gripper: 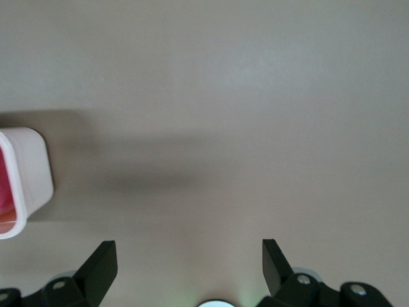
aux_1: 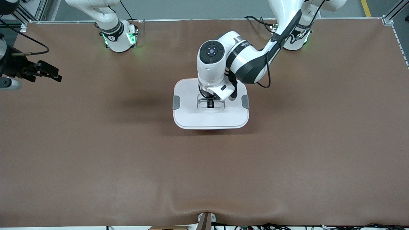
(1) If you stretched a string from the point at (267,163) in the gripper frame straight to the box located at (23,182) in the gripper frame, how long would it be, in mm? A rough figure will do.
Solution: 518
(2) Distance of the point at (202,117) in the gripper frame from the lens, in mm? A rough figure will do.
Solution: 565
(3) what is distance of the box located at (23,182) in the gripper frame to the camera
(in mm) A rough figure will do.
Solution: 486
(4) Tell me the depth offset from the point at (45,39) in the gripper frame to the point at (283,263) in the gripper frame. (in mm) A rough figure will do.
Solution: -426
